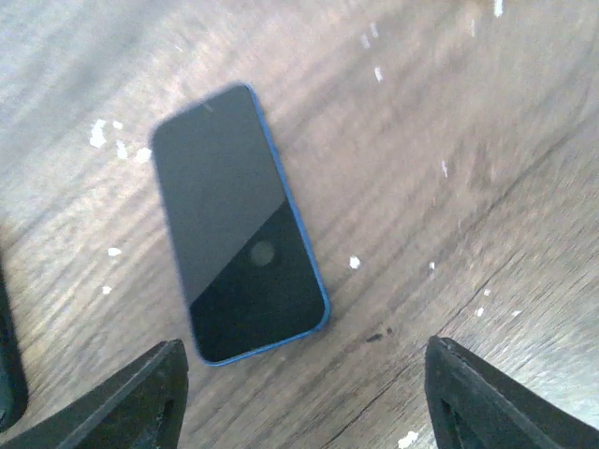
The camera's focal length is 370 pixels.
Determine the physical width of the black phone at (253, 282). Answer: 7.1 cm
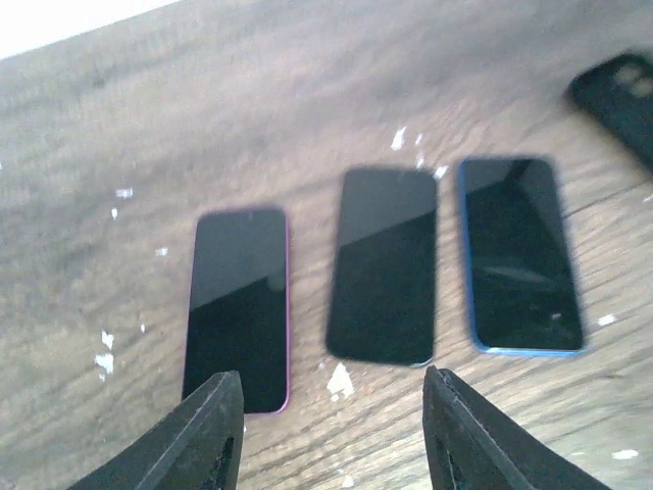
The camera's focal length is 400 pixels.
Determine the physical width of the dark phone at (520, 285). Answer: 7.1 cm
